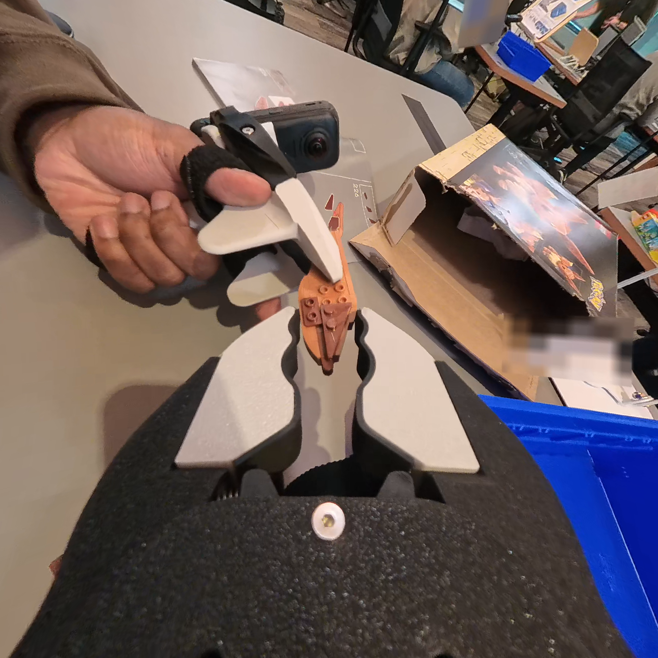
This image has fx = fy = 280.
The spot at 246,382 and the orange brick wing at pixel 329,317 differ in depth, and the closer of them is the spot at 246,382.
From the viewpoint of this photo, the spot at 589,394 is 34 cm away.
The depth of the spot at 451,290 is 33 cm.
The spot at 206,180 appears at a camera distance of 14 cm.
The depth of the spot at 445,86 is 182 cm.
The spot at 268,343 has a depth from the camera of 10 cm.
